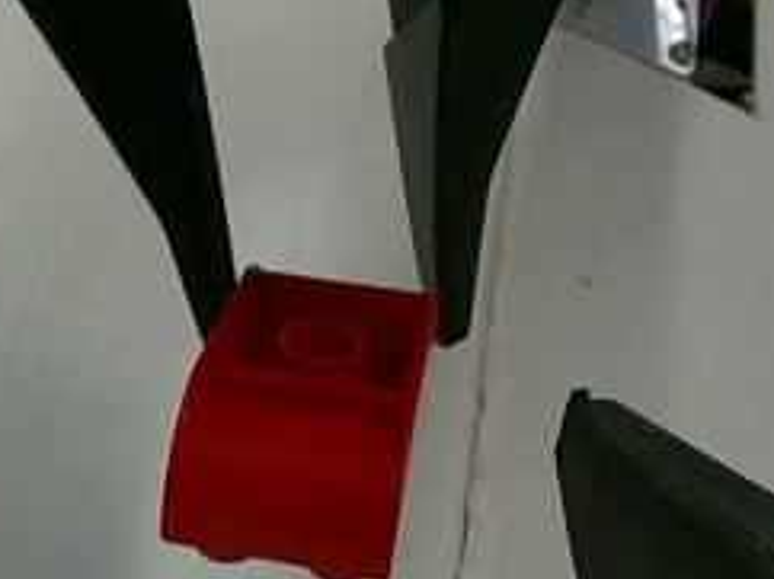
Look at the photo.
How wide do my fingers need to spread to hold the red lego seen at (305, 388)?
3.2 cm
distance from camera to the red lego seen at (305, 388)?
17.6 cm
